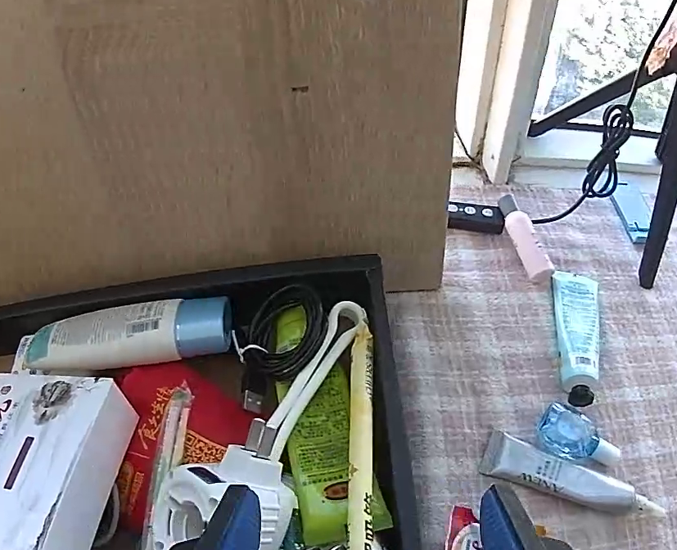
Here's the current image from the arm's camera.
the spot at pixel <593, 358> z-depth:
29.3 centimetres
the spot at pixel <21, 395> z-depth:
23.9 centimetres
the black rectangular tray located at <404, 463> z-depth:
23.3 centimetres
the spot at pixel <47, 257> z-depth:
30.5 centimetres
